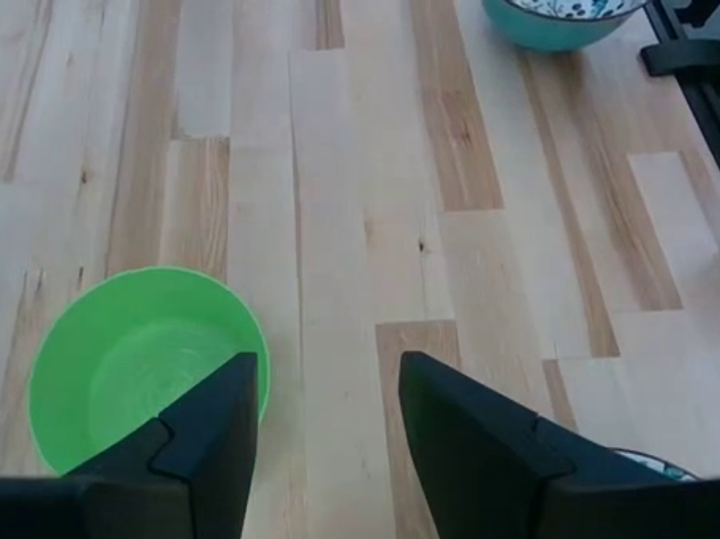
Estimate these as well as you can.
(1) how far till the fingertips are even with the plain green bowl at pixel 160,324
Solution: 18.0 cm
(2) what sideways move puts the gripper in line with the plain green bowl at pixel 160,324?
Solution: 8.4 cm to the left
(3) Approach-axis distance from fingertips to the blue-and-white patterned mini bowl at pixel 546,24, please.
Solution: 26.8 cm
(4) pointing at the blue-and-white patterned mini bowl at pixel 546,24: required horizontal and vertical move
Solution: 15.7 cm to the right, 10.4 cm up
